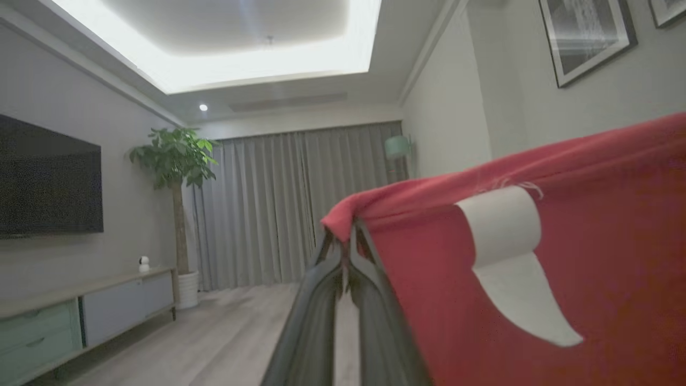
Input: Tell me the distance from the camera to pixel 554,57.
[1] 2.51 m
[2] 1.37 m
[3] 0.74 m
[4] 4.63 m
Output: [2]
Input: Depth comparison between pixel 120,18 and pixel 170,270: which is farther?
[1] pixel 170,270
[2] pixel 120,18
Output: [1]
Input: what depth is pixel 410,164 at
[1] 1.80 m
[2] 3.35 m
[3] 0.97 m
Output: [2]
